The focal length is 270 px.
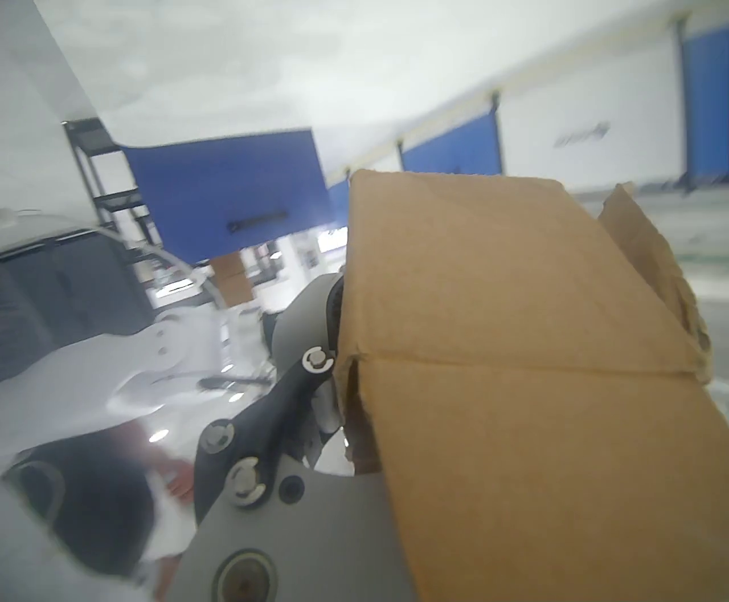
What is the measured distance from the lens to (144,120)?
0.319 metres

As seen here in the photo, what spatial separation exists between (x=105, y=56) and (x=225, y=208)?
1.279 feet

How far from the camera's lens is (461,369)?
0.066 m

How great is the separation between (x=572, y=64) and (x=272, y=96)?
10.150 feet

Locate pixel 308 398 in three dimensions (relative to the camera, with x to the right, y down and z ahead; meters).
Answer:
(-0.013, 0.028, 0.079)

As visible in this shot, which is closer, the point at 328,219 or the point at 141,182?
the point at 141,182

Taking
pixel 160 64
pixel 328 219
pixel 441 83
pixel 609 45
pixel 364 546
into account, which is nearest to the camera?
pixel 364 546

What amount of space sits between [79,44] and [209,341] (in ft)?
0.860

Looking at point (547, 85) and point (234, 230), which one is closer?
point (234, 230)

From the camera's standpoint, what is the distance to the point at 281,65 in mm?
295

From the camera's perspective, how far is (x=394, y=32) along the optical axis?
11.24 inches

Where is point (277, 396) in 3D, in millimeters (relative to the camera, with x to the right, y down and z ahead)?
(-22, 27, 77)

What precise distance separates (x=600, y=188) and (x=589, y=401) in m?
3.122

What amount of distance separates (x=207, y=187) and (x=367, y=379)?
62.4cm

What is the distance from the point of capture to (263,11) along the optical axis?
207 millimetres

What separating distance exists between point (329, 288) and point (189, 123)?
1.374 ft

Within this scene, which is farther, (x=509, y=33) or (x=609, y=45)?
(x=609, y=45)

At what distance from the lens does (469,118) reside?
291.7cm

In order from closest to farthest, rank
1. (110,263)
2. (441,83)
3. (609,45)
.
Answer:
(441,83)
(609,45)
(110,263)

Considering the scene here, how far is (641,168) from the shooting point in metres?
1.931

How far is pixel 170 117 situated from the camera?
334mm

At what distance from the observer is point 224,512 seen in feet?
0.180

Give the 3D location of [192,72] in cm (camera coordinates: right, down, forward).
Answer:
(-16.3, -23.1, 26.0)
